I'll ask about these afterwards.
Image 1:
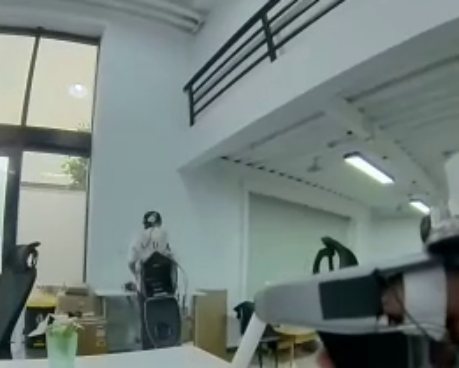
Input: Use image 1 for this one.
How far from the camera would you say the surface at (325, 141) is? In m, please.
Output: approx. 3.53 metres
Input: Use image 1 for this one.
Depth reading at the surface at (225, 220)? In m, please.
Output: approx. 3.98 metres
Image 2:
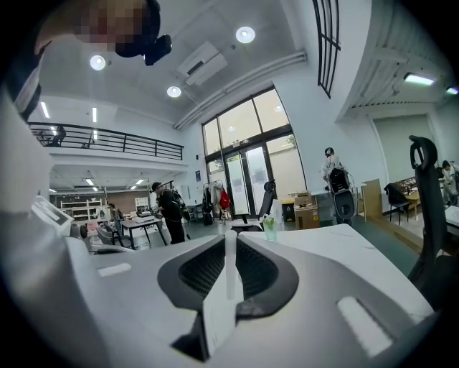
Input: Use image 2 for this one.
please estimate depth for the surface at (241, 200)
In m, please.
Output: approx. 3.86 metres
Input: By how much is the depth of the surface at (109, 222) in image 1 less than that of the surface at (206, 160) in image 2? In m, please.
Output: 1.69 metres
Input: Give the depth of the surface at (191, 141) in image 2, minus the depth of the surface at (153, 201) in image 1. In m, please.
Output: 1.40 metres
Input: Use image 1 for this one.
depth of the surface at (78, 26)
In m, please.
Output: approx. 3.50 metres
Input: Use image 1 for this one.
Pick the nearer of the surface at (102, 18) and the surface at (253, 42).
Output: the surface at (253, 42)
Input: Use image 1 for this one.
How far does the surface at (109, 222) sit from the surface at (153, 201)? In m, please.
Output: approx. 0.65 metres
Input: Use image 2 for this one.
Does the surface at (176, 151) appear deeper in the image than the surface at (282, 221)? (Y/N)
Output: Y
